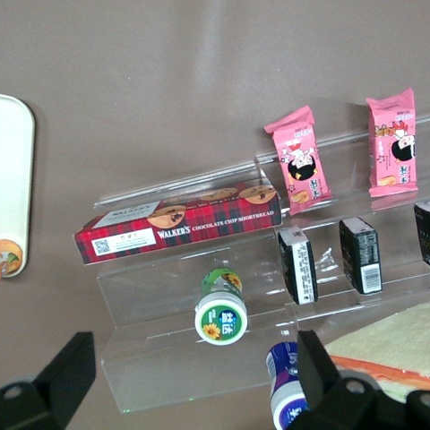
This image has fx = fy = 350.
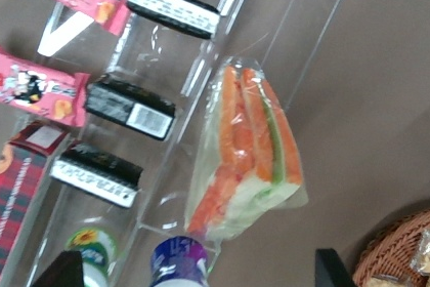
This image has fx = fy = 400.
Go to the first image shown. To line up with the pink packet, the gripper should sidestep right.
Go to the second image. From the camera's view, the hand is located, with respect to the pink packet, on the right.
